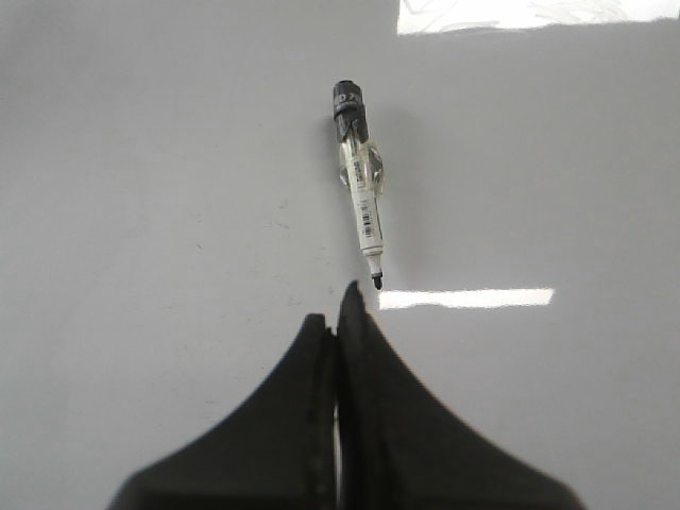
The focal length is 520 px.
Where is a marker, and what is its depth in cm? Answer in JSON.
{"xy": [359, 158], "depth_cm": 33.0}
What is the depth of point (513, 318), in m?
0.334
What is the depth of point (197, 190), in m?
0.352
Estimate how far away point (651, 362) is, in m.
0.329
